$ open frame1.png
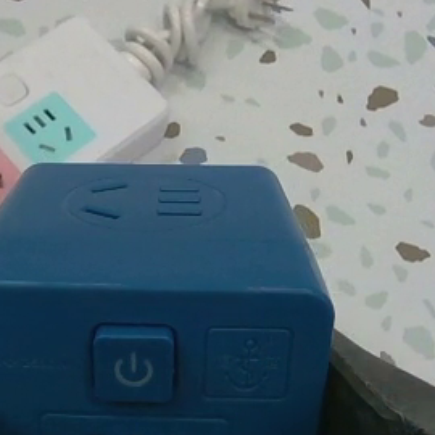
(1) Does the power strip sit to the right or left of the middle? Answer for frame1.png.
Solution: left
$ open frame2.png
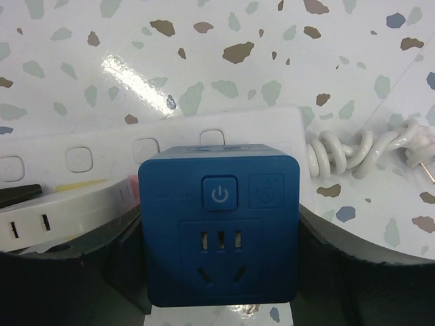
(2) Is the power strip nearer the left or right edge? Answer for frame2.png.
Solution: left
